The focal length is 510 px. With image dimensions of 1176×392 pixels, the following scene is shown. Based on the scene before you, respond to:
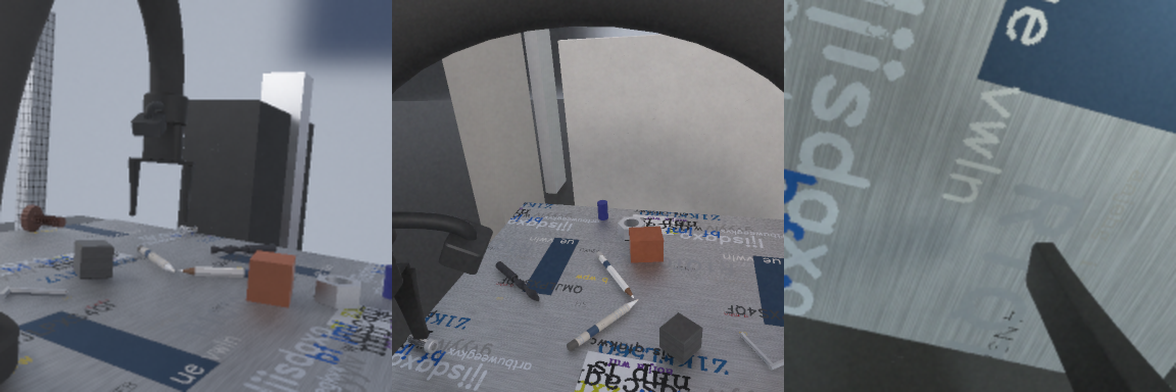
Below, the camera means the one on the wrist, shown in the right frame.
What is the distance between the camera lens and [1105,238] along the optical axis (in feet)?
0.631

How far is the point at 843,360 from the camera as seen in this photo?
1.257m

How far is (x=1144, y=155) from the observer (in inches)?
7.09

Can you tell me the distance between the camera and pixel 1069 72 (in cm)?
16.2

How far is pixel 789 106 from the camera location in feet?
0.484

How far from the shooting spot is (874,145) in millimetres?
159

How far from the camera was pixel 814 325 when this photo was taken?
119.2cm
